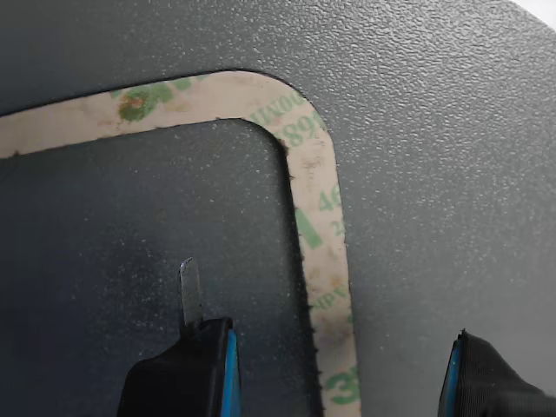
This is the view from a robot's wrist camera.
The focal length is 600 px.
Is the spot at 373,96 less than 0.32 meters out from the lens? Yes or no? Yes.
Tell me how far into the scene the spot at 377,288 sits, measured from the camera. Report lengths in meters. Around 0.155 meters.
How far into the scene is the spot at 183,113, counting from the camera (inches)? Around 5.1 inches.
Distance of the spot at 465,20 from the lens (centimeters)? Around 12.8 centimeters.
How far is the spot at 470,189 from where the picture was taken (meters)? Around 0.145 meters.
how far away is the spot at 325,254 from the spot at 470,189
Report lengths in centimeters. Around 4.0 centimeters.
